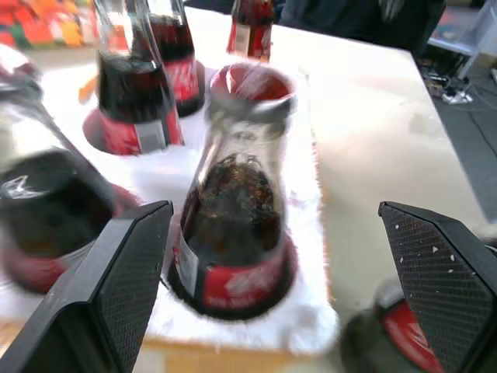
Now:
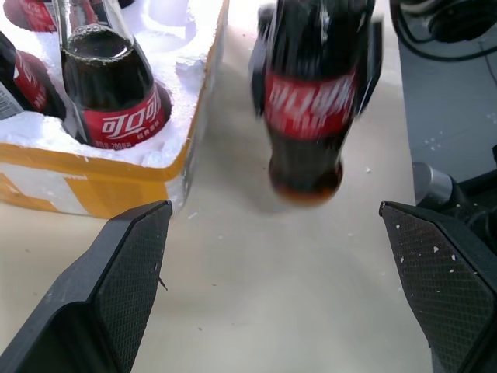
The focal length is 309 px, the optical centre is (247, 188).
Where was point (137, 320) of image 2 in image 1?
on the gripper
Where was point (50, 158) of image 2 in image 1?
[163, 344]
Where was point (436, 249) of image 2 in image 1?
on the gripper
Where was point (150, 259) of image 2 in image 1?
on the gripper
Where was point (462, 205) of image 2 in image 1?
out of view
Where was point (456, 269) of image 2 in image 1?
on the gripper
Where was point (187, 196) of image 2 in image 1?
hidden
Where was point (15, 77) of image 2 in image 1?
hidden
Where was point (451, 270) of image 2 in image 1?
on the gripper
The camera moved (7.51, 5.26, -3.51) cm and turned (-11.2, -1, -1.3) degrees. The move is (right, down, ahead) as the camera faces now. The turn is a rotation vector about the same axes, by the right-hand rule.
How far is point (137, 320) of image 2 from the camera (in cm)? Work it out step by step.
In image 1: it moves with the camera, so can't triangulate
Estimated depth ≈ 7.2 cm
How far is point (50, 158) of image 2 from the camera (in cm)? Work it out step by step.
In image 1: (163, 344)
Lens distortion: small
With the camera's turn undone = (163, 344) rotated by (11.2, 1, 1.3) degrees = (172, 272)
Shift in x = 172 − 50 = 122 px
Pixels from centre = 172 − 247 = -75 px
Depth = (focal length × move right − pixels from centre × move ahead) ÷ shift = (309 × 7.51 − (-75) × (-3.51)) ÷ 122 = (2320.59 − 263.25) ÷ 122 = 2057.34 ÷ 122 = 16.9 cm
